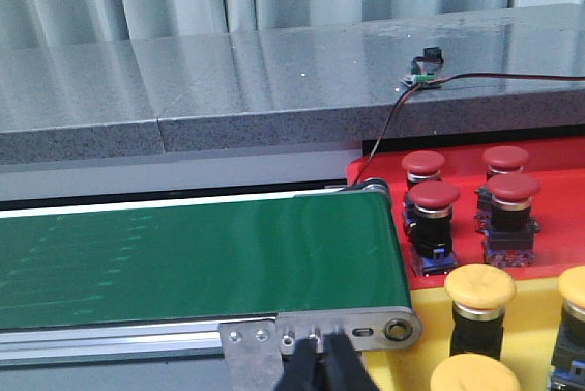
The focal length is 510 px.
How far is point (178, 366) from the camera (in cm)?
36.2
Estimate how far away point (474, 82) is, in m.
0.566
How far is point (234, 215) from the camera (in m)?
0.400
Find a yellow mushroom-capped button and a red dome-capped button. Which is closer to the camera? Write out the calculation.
Yellow mushroom-capped button: pixel (473, 388), depth ≈ 22.2 cm
Red dome-capped button: pixel (428, 194), depth ≈ 38.5 cm
Depths: 22.2 < 38.5
Answer: yellow mushroom-capped button
